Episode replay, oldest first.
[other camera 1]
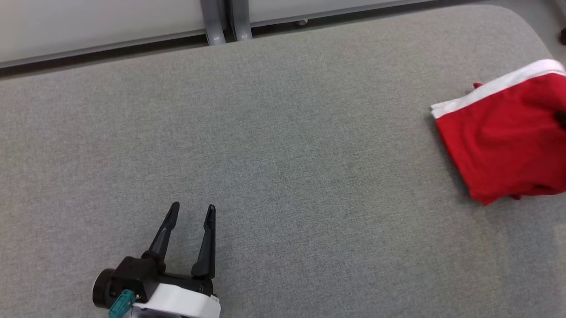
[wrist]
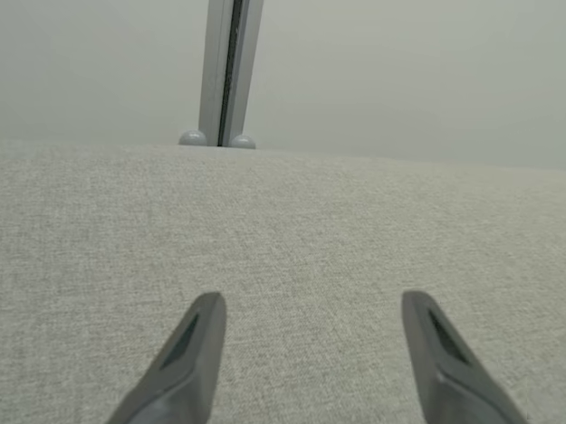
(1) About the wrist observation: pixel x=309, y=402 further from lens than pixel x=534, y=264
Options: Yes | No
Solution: No
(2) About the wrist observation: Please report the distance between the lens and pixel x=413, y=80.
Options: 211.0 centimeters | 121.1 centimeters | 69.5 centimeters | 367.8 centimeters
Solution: 69.5 centimeters
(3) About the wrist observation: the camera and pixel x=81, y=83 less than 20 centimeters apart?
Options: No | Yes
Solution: No
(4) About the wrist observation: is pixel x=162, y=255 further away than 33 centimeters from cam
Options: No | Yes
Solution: No
